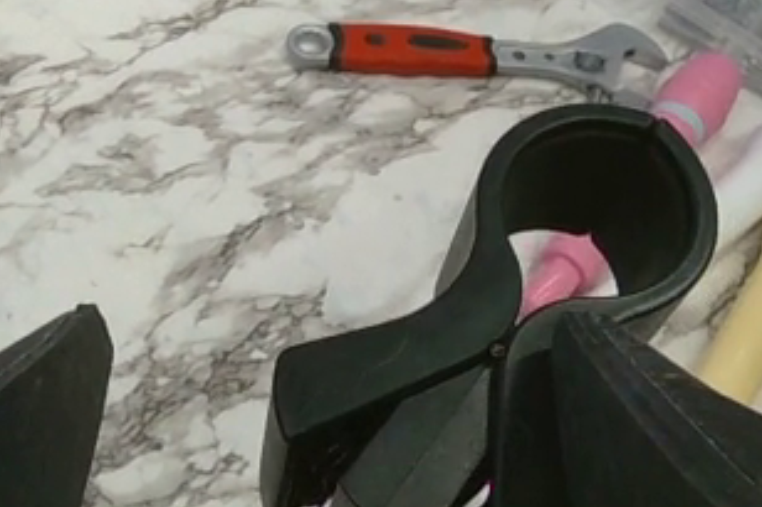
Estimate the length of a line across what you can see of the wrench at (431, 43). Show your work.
Real size ~ 25.2 cm
Endpoints: (289, 29), (661, 68)
Size in the image = sqrt((661 - 289)**2 + (68 - 29)**2) = 374 px
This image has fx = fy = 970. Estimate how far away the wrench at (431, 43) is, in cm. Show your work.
Distance from the camera = focal length * real size / size in the image = 970 * 25.2 / 374 = 65.4 cm
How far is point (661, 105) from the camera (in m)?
0.597
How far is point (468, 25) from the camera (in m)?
0.658
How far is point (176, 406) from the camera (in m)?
0.471
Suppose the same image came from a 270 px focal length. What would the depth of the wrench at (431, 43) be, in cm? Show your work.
Distance from the camera = focal length * real size / size in the image = 270 * 25.2 / 374 = 18.2 cm
